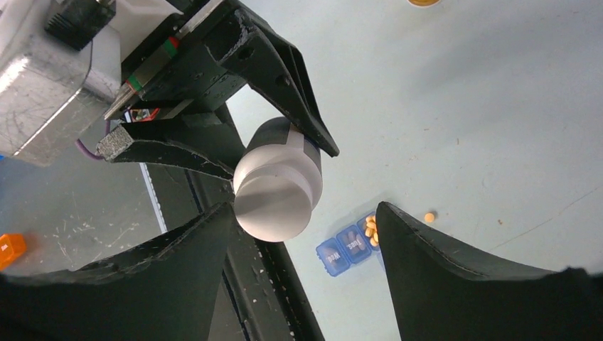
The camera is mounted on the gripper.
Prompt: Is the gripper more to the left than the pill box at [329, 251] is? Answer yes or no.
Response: yes

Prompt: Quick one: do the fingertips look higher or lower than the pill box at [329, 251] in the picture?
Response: higher

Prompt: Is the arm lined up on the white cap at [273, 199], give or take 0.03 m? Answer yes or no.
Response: yes

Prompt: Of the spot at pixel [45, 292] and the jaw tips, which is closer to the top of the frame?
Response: the jaw tips

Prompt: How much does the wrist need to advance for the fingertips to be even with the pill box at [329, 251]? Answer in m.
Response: 0.071 m

